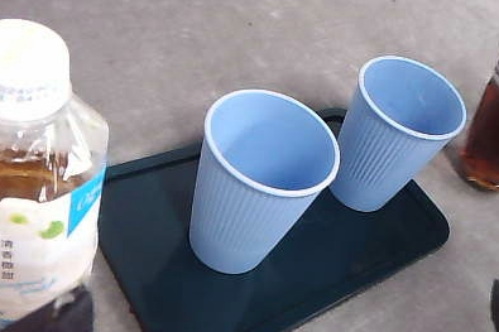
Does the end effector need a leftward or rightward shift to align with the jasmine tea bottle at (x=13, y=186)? Left.
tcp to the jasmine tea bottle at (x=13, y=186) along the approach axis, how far 7.4 cm.
